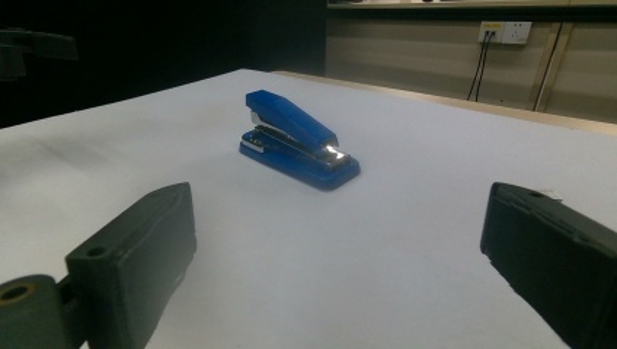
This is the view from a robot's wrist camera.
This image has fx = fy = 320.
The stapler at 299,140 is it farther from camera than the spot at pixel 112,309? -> yes
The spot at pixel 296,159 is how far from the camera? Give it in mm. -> 296 millimetres
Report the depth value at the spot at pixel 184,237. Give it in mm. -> 78 millimetres
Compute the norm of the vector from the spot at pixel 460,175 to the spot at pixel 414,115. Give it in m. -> 0.149 metres
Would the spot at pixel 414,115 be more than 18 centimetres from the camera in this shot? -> yes
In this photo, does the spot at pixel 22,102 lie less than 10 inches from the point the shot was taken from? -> no
